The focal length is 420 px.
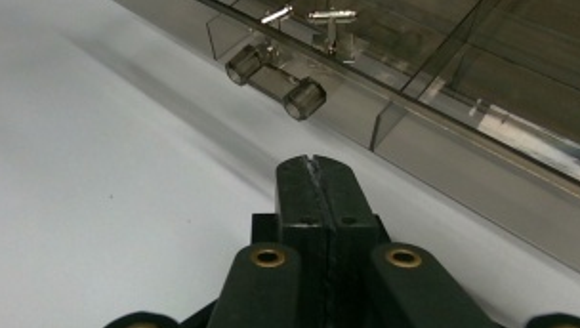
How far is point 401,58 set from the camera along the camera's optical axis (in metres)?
0.20

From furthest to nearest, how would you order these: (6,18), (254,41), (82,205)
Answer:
(6,18) → (82,205) → (254,41)

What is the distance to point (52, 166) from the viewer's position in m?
0.17

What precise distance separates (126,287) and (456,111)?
152 mm

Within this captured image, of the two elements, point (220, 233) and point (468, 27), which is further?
point (468, 27)

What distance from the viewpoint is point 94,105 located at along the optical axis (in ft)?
0.61

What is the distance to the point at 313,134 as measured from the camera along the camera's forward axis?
0.18m

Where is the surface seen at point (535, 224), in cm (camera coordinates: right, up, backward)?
(6.3, -1.6, -10.9)

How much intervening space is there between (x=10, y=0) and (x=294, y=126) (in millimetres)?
192

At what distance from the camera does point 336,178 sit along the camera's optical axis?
93mm

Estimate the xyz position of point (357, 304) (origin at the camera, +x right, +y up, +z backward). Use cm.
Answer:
(1.2, -2.6, -7.7)

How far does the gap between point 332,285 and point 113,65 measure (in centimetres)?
17.3

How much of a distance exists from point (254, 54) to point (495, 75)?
4.06 inches

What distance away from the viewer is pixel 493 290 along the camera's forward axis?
0.456 feet

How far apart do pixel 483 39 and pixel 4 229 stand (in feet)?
0.65

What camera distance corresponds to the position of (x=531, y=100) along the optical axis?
0.17 m

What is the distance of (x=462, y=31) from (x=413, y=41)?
2.4 cm

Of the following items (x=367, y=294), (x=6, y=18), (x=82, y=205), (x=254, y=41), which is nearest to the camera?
(x=367, y=294)

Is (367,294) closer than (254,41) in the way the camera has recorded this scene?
Yes

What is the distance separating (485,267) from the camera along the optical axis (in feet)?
0.47

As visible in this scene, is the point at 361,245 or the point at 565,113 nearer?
the point at 361,245

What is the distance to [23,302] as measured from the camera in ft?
0.43

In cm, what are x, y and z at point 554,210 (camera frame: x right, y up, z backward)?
(6.3, -1.1, -10.1)
